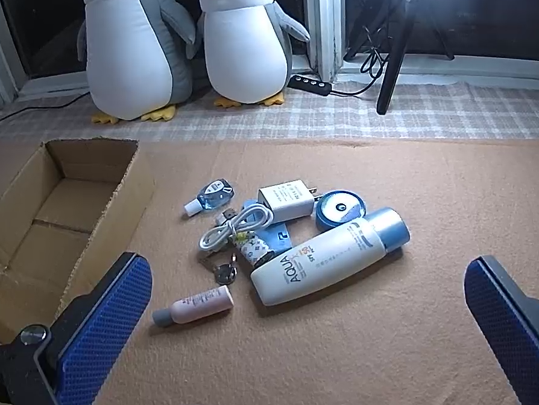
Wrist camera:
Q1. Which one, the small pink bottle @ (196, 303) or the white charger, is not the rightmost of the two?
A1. The small pink bottle.

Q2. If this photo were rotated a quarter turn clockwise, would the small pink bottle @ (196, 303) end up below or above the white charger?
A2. Above.

